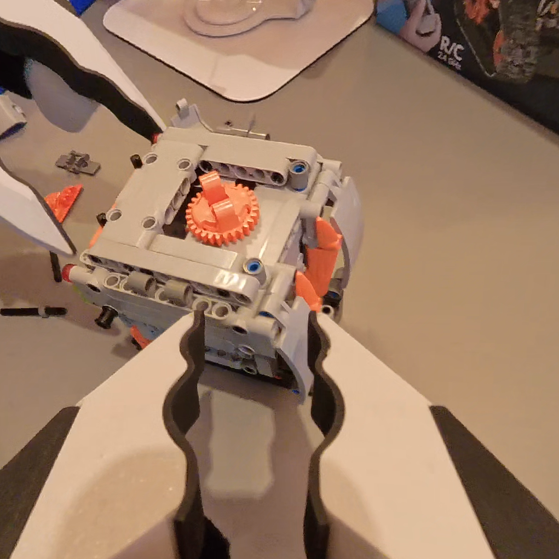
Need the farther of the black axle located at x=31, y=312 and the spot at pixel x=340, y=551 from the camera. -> black axle located at x=31, y=312
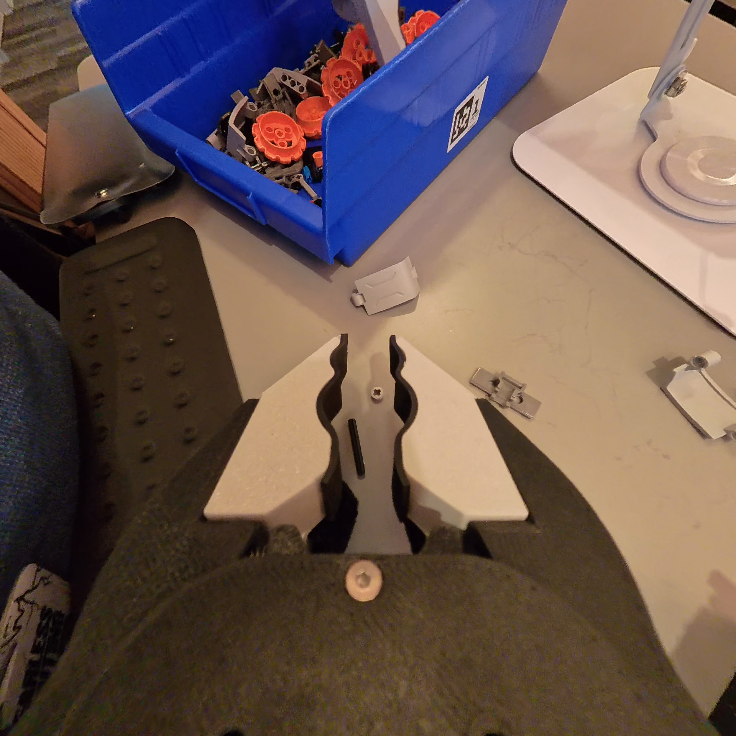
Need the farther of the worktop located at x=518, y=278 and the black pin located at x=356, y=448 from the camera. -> worktop
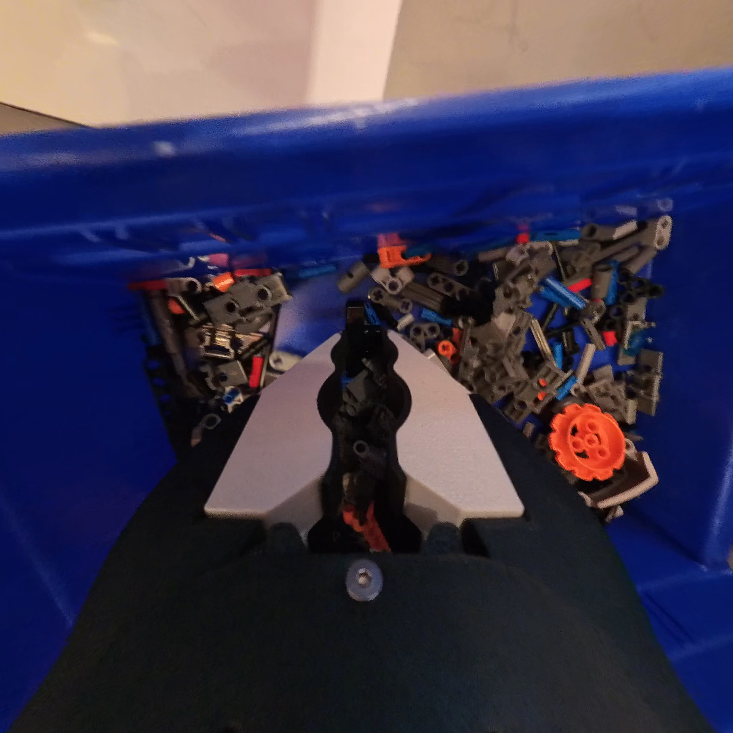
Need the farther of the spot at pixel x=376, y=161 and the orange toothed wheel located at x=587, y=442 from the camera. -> orange toothed wheel located at x=587, y=442
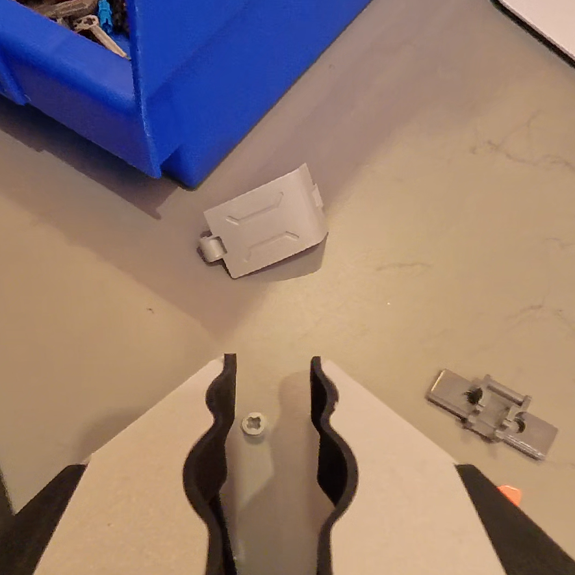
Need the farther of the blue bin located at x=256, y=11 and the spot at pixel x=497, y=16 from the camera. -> spot at pixel x=497, y=16
